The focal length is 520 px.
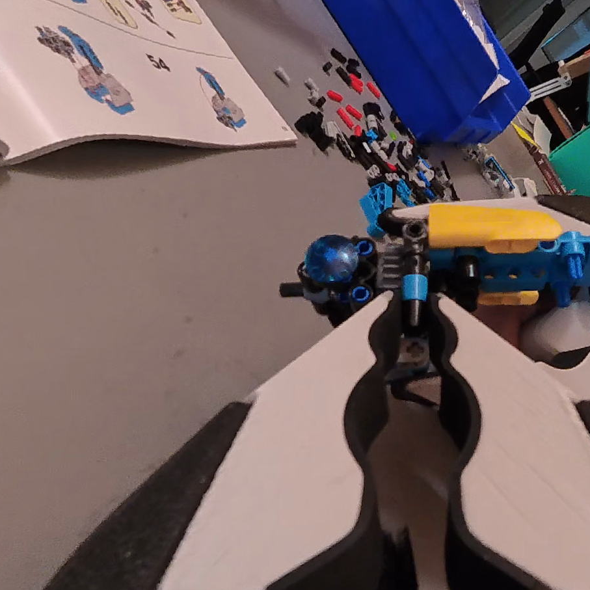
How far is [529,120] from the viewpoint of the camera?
1450mm

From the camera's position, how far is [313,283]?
6.28 inches

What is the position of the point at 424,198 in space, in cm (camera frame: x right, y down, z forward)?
(11.5, -7.9, 44.7)

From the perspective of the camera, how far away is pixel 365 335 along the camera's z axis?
0.366 ft

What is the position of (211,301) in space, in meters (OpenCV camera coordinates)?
(-0.029, 0.005, 0.218)

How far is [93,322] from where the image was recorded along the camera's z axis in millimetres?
181

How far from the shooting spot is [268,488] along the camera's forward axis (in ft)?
0.255

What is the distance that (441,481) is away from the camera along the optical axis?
0.252 meters

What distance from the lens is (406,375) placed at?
14.2 cm

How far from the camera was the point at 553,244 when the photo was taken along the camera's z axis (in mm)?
146

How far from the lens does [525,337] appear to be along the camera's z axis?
7.98 inches

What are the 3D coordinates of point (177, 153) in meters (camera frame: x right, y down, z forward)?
(-0.046, -0.059, 0.257)
